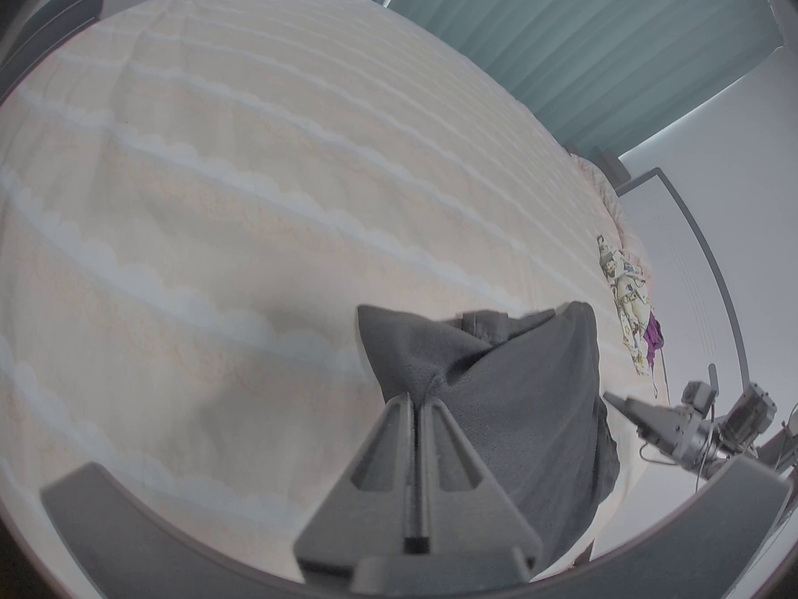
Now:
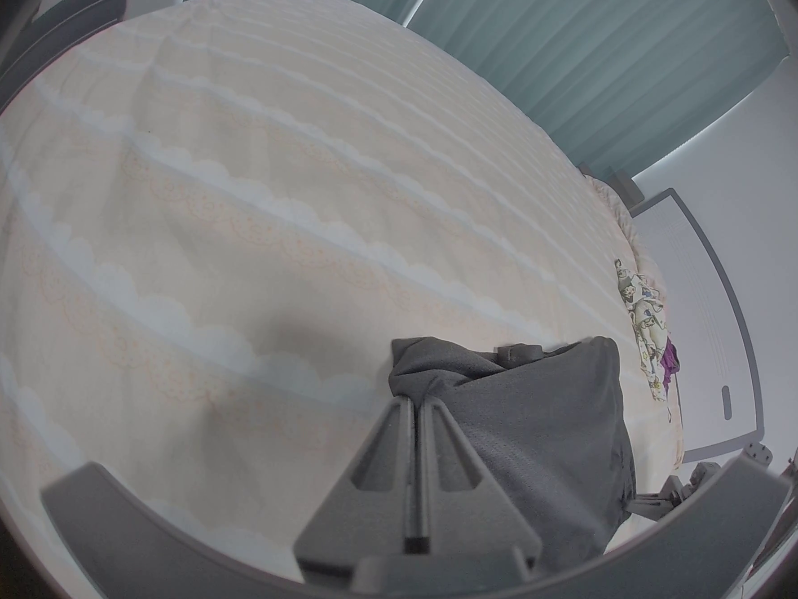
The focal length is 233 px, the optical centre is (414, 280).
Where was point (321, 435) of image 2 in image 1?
[277, 385]
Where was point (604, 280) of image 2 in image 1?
[584, 254]
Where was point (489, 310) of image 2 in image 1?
[451, 274]
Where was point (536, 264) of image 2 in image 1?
[506, 233]
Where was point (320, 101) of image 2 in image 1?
[287, 82]
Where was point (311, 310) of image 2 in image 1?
[270, 271]
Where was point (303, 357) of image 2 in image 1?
[261, 313]
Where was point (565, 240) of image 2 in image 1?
[541, 213]
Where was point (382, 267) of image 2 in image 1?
[339, 232]
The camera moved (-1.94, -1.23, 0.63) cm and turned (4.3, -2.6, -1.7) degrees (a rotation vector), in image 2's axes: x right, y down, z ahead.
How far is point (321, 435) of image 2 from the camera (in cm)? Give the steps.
Same point in image 1: (277, 385)
Lens distortion: too large to triangulate
Depth by eye ≈ 8.1 cm
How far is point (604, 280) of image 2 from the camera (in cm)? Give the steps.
Same point in image 1: (584, 254)
Lens distortion: too large to triangulate
Depth by eye ≈ 39.7 cm
